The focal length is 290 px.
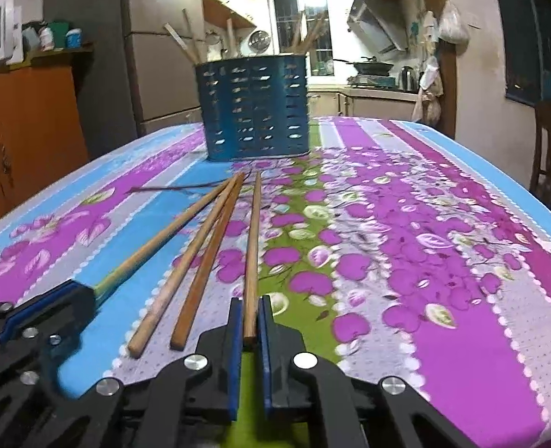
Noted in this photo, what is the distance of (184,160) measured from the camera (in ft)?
1.371

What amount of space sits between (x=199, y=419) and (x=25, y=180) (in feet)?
3.268

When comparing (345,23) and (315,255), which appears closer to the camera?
(315,255)

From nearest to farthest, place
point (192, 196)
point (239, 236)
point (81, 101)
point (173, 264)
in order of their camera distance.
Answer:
1. point (173, 264)
2. point (239, 236)
3. point (192, 196)
4. point (81, 101)

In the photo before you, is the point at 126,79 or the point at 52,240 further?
the point at 126,79

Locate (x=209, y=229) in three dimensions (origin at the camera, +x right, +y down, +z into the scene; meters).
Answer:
(-0.051, 0.004, 0.216)

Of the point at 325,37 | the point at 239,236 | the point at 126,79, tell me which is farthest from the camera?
the point at 325,37

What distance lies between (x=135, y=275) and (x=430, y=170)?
351 millimetres

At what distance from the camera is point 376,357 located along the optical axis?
4.32 inches

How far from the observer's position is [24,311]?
0.305ft

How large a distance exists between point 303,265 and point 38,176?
980mm

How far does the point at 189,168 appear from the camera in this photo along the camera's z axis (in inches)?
14.64

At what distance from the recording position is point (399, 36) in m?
1.793

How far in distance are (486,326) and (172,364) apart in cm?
15.1

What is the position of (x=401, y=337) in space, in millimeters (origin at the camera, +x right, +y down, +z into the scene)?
(62, 53, 118)

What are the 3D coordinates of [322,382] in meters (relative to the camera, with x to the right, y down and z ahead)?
(0.014, 0.043, 0.069)

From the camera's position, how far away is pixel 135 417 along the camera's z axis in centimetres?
5.7

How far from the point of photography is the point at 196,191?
294 mm

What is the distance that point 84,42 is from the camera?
0.773 m

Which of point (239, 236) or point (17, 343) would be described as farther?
point (239, 236)

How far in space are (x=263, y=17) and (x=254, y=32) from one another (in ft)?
0.835

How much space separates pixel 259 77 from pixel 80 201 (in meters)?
0.282

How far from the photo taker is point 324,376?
0.235ft
